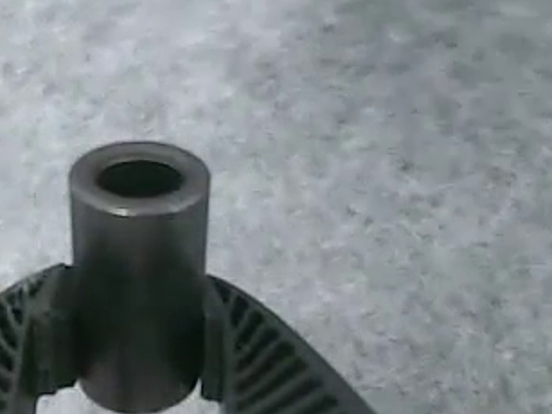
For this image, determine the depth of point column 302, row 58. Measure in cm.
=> approx. 24.3 cm
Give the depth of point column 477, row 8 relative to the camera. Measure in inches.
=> approx. 9.5 in
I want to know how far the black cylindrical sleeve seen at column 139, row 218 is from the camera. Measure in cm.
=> approx. 10.8 cm
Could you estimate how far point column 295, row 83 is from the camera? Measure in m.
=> approx. 0.243 m
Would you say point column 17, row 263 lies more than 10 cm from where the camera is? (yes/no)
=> yes
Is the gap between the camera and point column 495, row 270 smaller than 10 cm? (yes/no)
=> no
